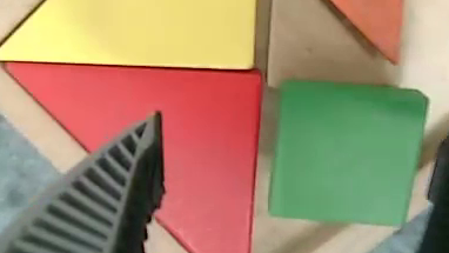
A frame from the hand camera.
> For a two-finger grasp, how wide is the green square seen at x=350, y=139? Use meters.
Probably around 0.033 meters.
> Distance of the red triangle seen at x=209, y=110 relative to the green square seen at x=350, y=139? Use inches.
1.4 inches or so.
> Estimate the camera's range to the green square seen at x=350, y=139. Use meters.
I'd estimate 0.124 meters.
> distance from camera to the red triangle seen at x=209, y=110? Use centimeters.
I'd say 13.4 centimeters.
